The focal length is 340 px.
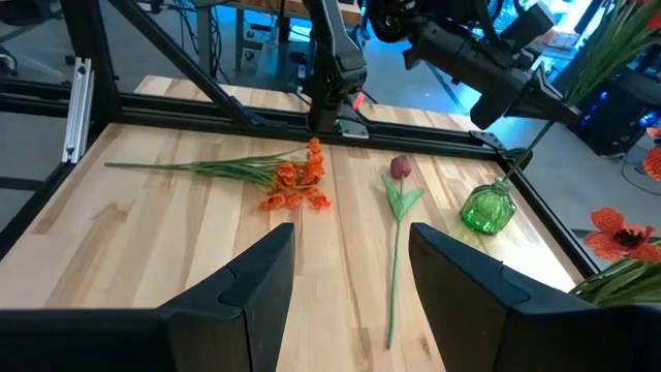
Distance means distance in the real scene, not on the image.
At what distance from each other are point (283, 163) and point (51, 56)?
273.2 cm

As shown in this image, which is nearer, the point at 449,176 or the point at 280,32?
the point at 449,176

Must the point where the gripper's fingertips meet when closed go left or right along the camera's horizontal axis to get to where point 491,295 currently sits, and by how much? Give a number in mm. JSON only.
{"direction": "right", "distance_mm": 21}

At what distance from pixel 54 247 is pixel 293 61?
242.7 cm

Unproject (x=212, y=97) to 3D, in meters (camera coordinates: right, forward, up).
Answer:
(-0.190, 0.549, 0.139)

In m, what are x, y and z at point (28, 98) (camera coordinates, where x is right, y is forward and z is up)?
(-0.500, 0.553, 0.139)

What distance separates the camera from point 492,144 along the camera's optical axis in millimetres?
700

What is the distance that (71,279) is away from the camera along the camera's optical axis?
0.349 meters

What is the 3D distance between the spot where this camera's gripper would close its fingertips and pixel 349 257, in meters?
0.337

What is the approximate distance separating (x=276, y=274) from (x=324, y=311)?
0.322m

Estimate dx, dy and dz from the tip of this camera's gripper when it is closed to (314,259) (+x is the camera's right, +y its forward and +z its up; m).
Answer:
(-0.027, 0.314, -0.080)

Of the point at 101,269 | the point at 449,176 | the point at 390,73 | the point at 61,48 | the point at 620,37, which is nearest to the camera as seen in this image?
the point at 620,37

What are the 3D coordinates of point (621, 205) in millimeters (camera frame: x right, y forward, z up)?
(1961, 2205, -154)

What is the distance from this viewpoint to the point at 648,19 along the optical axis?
0.304m

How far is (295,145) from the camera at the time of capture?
606 mm

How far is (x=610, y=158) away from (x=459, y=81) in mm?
3139

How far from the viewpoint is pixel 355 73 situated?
540mm

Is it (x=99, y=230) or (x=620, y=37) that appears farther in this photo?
(x=99, y=230)

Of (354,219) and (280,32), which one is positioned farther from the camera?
(280,32)

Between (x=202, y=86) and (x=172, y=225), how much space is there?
237mm

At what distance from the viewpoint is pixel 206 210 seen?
45.5cm

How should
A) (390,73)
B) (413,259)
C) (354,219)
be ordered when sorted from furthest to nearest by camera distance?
1. (390,73)
2. (354,219)
3. (413,259)

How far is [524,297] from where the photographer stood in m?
0.061

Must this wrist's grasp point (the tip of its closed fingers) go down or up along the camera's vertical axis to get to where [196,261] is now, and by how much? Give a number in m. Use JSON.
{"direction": "down", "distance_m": 0.075}

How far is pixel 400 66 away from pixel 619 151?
202.1cm

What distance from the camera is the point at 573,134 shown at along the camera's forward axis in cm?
294.8

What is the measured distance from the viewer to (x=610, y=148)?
2687 millimetres
